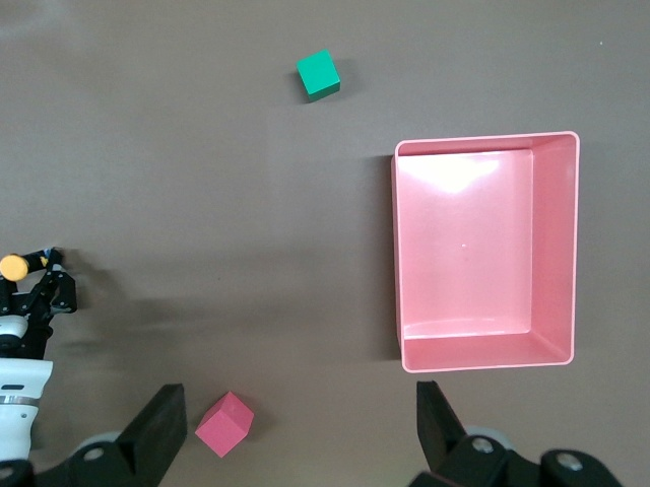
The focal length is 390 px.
Question: Given the spot at pixel [104, 342] and the spot at pixel [445, 418], return the one closer to the camera.
A) the spot at pixel [445, 418]
B) the spot at pixel [104, 342]
Answer: A

Question: Tell me how far into the scene the red cube at [224, 425] sits, measured from the camera.
A) 2927 millimetres
B) 610 millimetres
C) 279 millimetres
D) 1336 millimetres
Answer: B

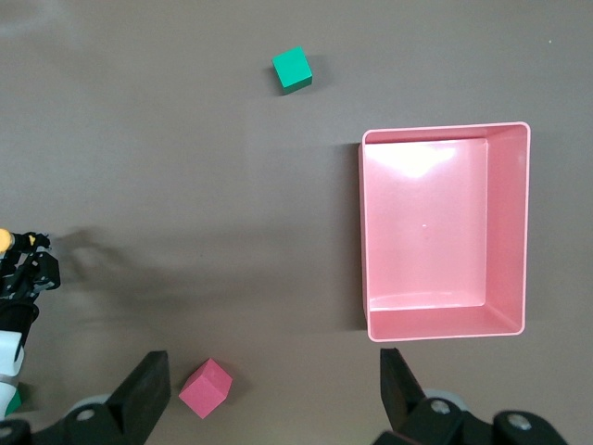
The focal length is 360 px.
Question: Tell me how far into the scene the spot at pixel [103, 36] sits, measured from the camera.
A) 888 millimetres
B) 598 millimetres
C) 271 millimetres
D) 402 millimetres
Answer: B

